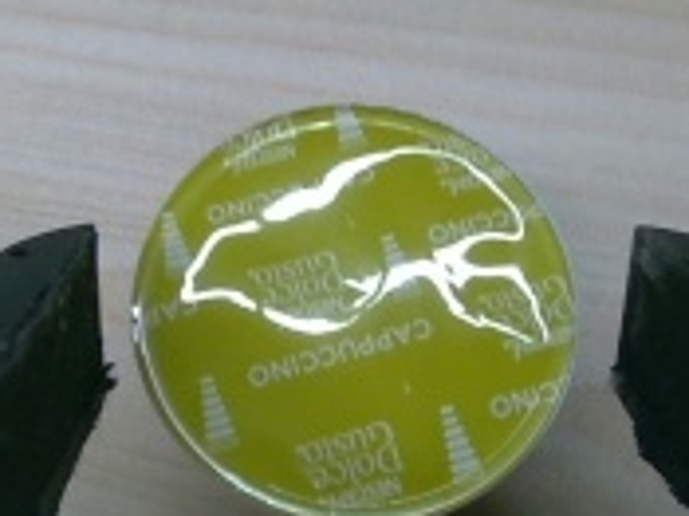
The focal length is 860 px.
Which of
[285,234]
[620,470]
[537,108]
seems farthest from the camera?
[537,108]

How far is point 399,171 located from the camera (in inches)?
3.46

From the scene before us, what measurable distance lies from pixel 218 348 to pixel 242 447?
0.011 metres

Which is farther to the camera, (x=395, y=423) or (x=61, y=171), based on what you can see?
(x=61, y=171)

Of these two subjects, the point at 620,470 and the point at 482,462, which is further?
the point at 620,470

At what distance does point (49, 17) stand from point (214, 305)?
0.097m

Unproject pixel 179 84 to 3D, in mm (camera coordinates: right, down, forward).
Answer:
(-30, -32, 153)

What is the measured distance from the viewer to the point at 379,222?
87 mm

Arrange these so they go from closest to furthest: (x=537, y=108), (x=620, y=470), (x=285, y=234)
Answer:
(x=285, y=234), (x=620, y=470), (x=537, y=108)

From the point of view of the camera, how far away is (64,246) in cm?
8.7

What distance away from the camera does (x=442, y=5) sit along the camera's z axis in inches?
6.24

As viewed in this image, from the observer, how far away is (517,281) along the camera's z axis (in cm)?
10.1

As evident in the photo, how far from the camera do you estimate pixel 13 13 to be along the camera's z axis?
0.159 m

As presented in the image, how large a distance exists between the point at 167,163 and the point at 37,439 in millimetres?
80

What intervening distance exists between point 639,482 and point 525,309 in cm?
4.6

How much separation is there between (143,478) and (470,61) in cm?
9.0

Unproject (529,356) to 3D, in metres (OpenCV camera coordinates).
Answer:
(0.021, 0.011, 0.098)

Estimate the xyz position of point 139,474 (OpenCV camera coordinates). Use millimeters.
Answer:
(-31, 33, 129)

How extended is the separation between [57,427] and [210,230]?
0.025 meters

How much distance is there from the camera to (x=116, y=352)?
134 mm

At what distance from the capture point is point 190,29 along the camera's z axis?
0.157 meters

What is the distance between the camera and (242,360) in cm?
9.8

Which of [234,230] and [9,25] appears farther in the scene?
[9,25]
